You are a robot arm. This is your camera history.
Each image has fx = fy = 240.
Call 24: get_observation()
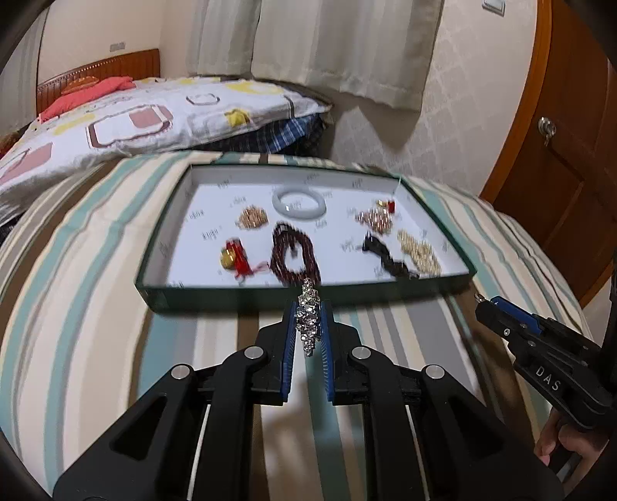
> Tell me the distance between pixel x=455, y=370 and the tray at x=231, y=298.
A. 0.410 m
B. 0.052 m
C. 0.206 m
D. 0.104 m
C.
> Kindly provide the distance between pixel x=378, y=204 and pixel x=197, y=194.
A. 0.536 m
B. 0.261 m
B.
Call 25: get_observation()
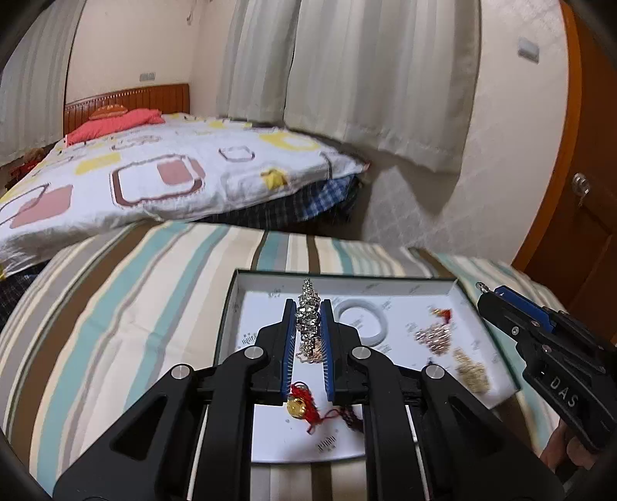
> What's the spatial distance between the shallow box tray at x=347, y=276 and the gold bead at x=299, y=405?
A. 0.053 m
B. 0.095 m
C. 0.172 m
C.
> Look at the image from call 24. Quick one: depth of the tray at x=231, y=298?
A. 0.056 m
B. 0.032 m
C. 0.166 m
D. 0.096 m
C.
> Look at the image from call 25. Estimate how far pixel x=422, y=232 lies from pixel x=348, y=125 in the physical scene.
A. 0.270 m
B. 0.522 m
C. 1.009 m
B.
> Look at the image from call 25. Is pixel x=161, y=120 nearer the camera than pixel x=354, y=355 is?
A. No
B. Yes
A.
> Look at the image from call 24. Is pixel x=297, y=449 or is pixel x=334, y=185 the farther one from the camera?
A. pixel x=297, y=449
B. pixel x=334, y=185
B.
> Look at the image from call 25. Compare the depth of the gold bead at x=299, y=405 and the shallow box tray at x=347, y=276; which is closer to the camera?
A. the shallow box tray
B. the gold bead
B.
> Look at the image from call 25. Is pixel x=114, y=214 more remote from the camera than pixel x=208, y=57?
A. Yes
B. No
B.
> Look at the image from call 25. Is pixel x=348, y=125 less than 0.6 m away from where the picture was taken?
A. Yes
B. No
B.
